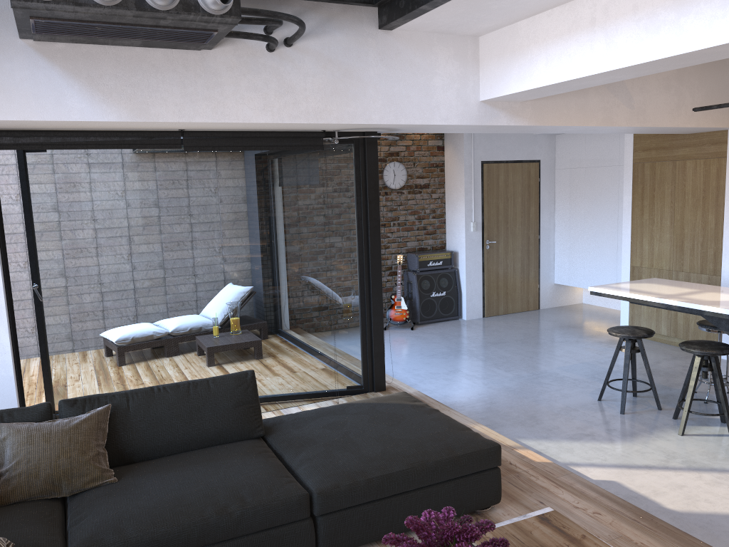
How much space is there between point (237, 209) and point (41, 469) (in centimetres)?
251

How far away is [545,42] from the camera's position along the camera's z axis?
3.93 m

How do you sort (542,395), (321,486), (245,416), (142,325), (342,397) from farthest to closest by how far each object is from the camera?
1. (542,395)
2. (342,397)
3. (142,325)
4. (245,416)
5. (321,486)

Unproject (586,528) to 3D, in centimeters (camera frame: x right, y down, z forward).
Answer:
(105, 116, 298)

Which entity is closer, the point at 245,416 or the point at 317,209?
the point at 245,416

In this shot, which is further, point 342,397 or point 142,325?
point 342,397

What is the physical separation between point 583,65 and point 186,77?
232cm

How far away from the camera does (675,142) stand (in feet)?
21.6

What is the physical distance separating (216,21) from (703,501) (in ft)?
12.1

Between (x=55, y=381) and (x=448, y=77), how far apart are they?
3639 mm

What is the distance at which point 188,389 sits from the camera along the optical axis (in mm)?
3197

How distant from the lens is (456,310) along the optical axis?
8628 millimetres

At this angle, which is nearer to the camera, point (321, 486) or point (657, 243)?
point (321, 486)

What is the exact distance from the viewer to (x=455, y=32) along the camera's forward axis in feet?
14.3

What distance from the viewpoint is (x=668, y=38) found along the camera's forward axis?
3157 mm

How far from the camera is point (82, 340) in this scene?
471cm

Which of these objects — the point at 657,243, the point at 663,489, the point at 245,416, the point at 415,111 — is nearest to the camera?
the point at 245,416

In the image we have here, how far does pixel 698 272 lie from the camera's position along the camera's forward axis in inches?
256

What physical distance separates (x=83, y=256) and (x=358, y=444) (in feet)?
8.92

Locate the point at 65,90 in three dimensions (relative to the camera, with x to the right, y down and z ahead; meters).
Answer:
(-1.62, -1.04, 3.43)

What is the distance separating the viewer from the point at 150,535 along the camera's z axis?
244 cm

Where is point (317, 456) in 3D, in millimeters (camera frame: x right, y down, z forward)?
(-224, 831, 3034)

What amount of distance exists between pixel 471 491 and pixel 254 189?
2754mm
